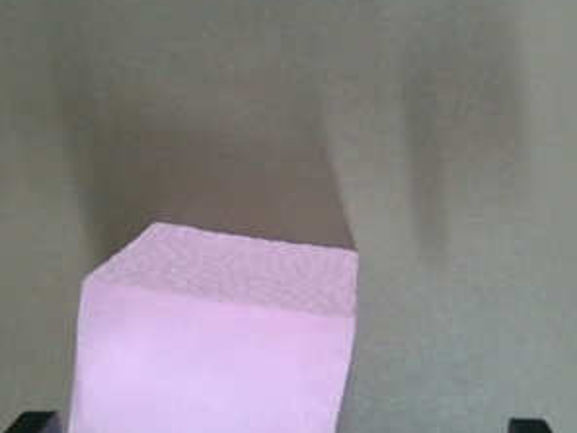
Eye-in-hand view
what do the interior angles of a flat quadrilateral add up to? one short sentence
They add up to 360 degrees.

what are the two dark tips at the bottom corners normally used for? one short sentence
They look like gripper fingertips, which are used to grasp and hold objects.

Depth estimate for point <20, 211>, please.
22.3 centimetres

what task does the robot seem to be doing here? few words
Picking up a block

distance from camera to the pale pink foam cube at <215, 426>?
16.8 centimetres

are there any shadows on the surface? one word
Yes

